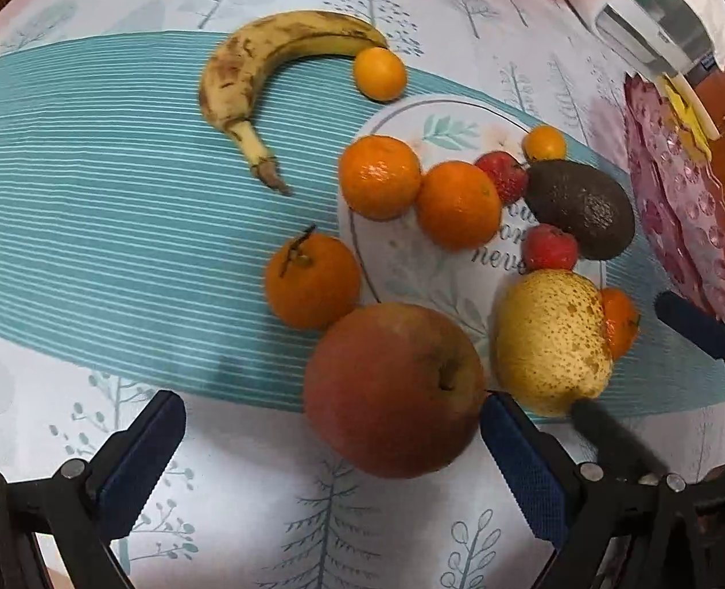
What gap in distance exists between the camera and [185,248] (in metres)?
0.149

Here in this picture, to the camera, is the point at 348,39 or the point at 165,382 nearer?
the point at 165,382

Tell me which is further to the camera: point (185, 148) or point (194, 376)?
point (185, 148)

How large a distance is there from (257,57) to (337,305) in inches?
5.59

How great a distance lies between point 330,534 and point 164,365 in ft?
0.361

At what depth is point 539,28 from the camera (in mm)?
302

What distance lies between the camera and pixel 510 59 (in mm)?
254

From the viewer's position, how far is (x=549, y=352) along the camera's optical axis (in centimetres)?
13.4

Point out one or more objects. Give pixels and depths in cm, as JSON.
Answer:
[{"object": "teal striped cloth", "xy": [44, 181], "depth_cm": 13.2}]

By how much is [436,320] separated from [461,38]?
0.273m

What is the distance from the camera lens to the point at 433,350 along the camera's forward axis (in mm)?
111

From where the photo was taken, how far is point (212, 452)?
0.438 feet

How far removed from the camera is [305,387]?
0.125 meters

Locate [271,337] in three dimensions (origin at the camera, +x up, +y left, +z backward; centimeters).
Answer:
(-1.9, 4.0, -15.1)

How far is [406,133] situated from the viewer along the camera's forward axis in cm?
19.6

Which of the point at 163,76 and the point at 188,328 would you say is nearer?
the point at 188,328

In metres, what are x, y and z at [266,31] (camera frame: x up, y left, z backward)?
(0.152, 0.051, -0.156)

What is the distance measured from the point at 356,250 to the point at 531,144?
147 millimetres
